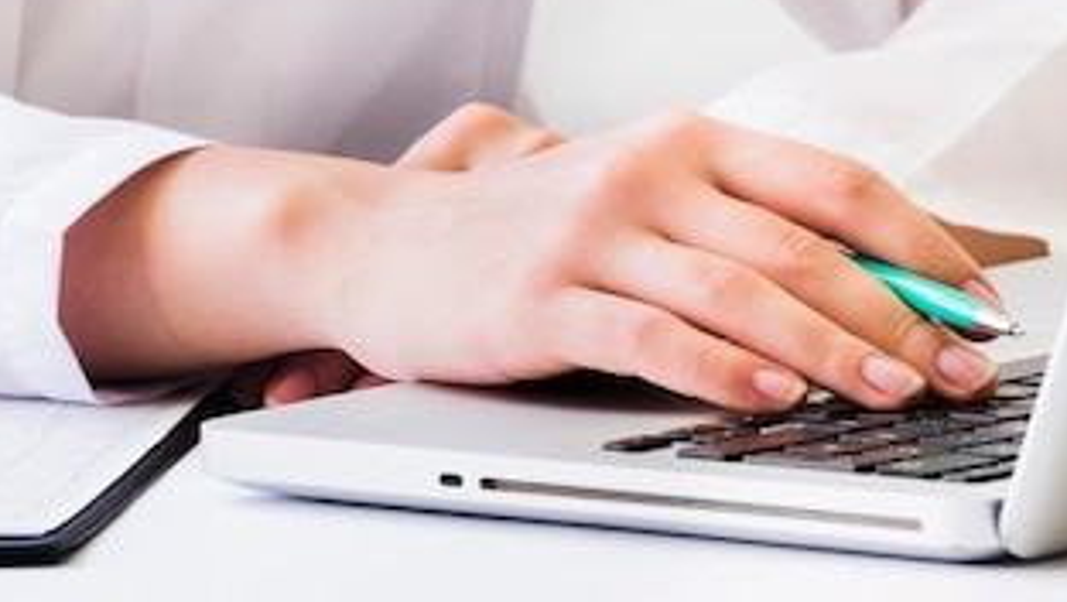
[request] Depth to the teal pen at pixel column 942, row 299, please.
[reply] 0.891 m
